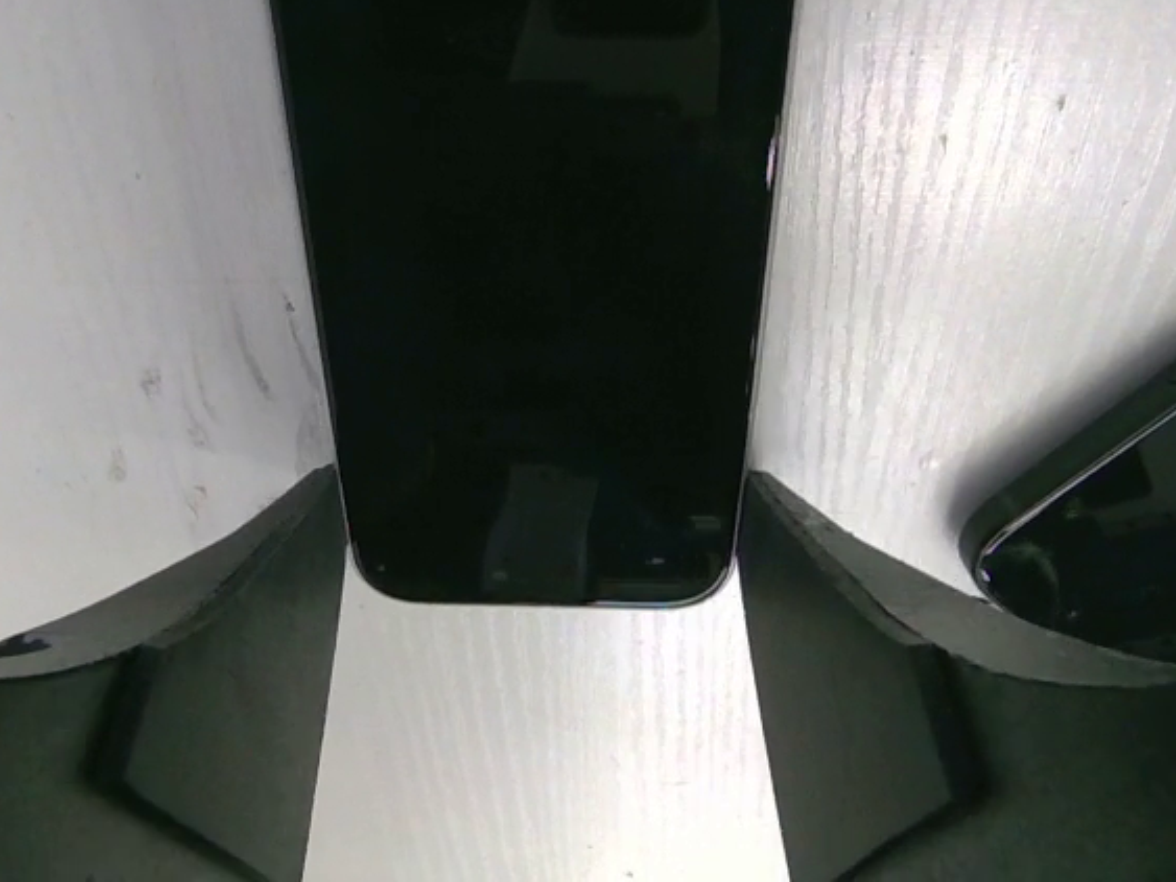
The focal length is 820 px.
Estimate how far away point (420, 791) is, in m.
0.205
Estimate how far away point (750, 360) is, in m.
0.131
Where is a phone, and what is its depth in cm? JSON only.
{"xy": [535, 235], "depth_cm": 12.1}
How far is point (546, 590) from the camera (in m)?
0.155
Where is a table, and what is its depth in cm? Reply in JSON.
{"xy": [76, 193], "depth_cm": 13.2}
